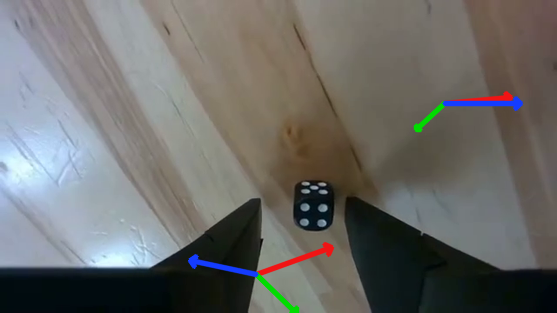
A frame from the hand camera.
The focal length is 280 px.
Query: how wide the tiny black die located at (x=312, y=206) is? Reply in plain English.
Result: To grasp the tiny black die located at (x=312, y=206), the gripper must open about 0.5 in.
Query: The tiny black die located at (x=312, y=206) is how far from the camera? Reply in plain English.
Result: The distance from the camera to the tiny black die located at (x=312, y=206) comes out to 3.7 in.
